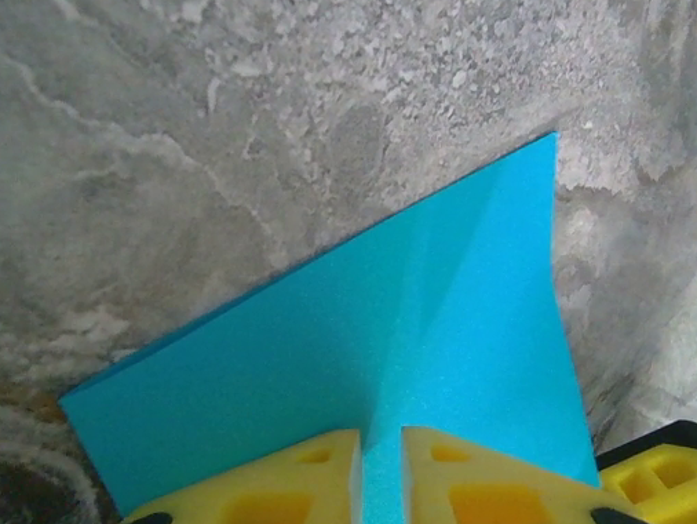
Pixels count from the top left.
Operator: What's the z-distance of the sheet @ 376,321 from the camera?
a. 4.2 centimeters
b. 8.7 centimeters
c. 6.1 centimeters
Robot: b
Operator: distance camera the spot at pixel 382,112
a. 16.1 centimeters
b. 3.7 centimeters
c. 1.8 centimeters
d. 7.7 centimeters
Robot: d
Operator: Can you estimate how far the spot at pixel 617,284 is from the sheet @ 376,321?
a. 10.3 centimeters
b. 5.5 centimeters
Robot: a
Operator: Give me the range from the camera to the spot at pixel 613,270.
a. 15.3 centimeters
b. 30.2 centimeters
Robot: a
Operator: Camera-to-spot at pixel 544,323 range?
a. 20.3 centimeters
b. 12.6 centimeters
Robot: b
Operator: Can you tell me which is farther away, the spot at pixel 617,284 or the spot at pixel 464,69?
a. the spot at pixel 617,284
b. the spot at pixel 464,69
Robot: a
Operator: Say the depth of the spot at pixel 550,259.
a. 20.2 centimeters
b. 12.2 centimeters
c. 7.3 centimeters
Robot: b
